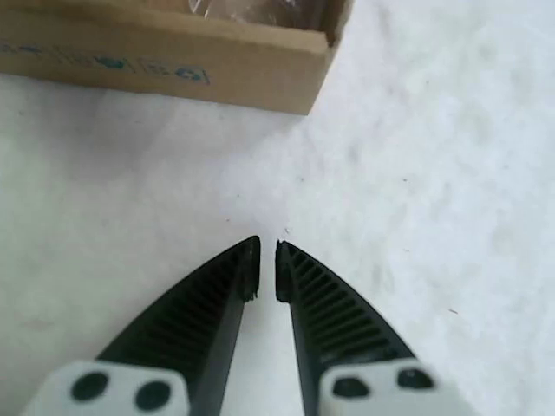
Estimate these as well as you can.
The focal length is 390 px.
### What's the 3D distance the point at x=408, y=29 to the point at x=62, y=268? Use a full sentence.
In the real scene, the point at x=408, y=29 and the point at x=62, y=268 are separated by 16.0cm, point to point.

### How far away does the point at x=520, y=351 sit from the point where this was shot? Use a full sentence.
The point at x=520, y=351 appears at a camera distance of 14.4cm.

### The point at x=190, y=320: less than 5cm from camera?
no

